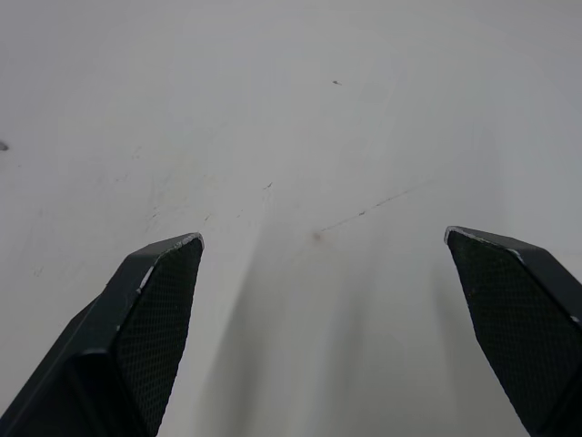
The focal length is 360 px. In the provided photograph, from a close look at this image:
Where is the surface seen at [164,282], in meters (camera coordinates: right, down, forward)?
(-0.026, 0.014, 0.073)

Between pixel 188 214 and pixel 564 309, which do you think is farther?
pixel 188 214

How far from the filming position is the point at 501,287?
0.250 ft

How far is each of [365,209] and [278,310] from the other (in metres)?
0.062

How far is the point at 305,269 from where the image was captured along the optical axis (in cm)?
15.5

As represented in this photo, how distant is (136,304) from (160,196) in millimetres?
130

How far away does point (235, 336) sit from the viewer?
0.467 feet

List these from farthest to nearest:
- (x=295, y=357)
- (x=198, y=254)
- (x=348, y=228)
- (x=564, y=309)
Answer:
1. (x=348, y=228)
2. (x=295, y=357)
3. (x=198, y=254)
4. (x=564, y=309)

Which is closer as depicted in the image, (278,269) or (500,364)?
(500,364)

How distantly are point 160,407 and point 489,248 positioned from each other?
7.8cm

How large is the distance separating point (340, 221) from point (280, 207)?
3.0cm

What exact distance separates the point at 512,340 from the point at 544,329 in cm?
1.1

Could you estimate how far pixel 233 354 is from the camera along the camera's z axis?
13.8 centimetres

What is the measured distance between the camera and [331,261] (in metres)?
0.156

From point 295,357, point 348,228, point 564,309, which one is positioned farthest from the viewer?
point 348,228

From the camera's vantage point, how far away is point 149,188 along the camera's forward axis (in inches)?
7.30

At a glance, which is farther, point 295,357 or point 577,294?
point 295,357

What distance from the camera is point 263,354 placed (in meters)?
0.138

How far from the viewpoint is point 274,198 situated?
0.176m

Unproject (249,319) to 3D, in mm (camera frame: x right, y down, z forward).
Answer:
(-17, 42, 146)

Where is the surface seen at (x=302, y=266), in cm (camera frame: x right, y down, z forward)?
(0.5, 2.2, 15.6)

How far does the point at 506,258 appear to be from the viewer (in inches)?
2.89
